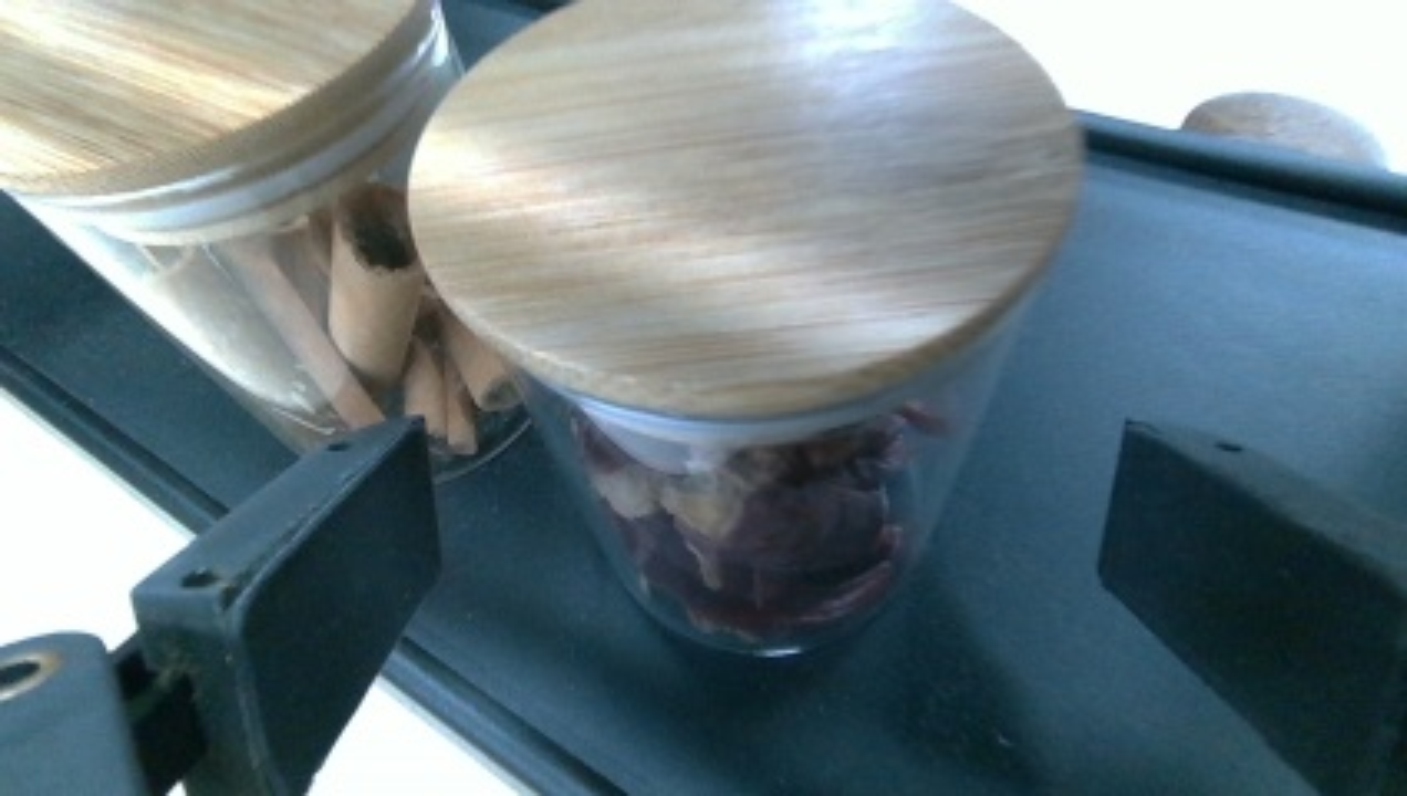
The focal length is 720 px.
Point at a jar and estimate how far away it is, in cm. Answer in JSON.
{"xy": [214, 124], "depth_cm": 8.4}
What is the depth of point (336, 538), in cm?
7.1
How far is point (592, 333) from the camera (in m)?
0.063
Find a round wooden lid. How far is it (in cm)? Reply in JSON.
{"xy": [744, 187], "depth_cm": 7.1}
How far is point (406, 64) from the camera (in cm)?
9.6
